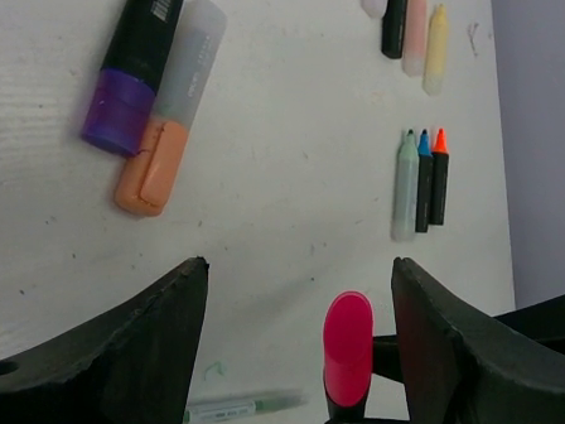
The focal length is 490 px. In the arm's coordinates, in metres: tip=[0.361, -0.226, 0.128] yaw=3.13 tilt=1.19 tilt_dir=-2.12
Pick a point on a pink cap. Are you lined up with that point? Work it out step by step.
Pink cap: at (348, 318)
Spot straight below the gripper: (100, 249)
Gap right in the picture ≈ 0.018 m
Gap up in the picture ≈ -0.019 m
Picture right, in the arm's axes = (cos(yaw), sin(yaw)) = (cos(3.13), sin(3.13)) = (-1.000, 0.012)
Picture up, in the arm's axes = (-sin(yaw), cos(yaw)) = (-0.012, -1.000)
Move = gap right × picture right + gap up × picture up = 0.018 × (-1.000, 0.012) + (-0.019) × (-0.012, -1.000) = (-0.018, 0.019) m
New position = tip + move = (0.361, -0.226) + (-0.018, 0.019) = (0.343, -0.207) m
Distance to move = √((-0.018)² + 0.019²) = 0.026 m
Lined up (within 0.02 m)? 0.026 ≥ 0.02, so no
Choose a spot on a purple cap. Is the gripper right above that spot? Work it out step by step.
Purple cap: at (121, 102)
Spot straight below the gripper: (100, 249)
Gap right in the picture ≈ -0.002 m
Gap up in the picture ≈ 0.064 m
Picture right, in the arm's axes = (cos(yaw), sin(yaw)) = (cos(3.13), sin(3.13)) = (-1.000, 0.012)
Picture up, in the arm's axes = (-sin(yaw), cos(yaw)) = (-0.012, -1.000)
Move = gap right × picture right + gap up × picture up = -0.002 × (-1.000, 0.012) + 0.064 × (-0.012, -1.000) = (0.001, -0.064) m
New position = tip + move = (0.361, -0.226) + (0.001, -0.064) = (0.362, -0.290) m
Distance to move = √(0.001² + (-0.064)²) = 0.064 m
Lined up (within 0.02 m)? 0.064 ≥ 0.02, so no
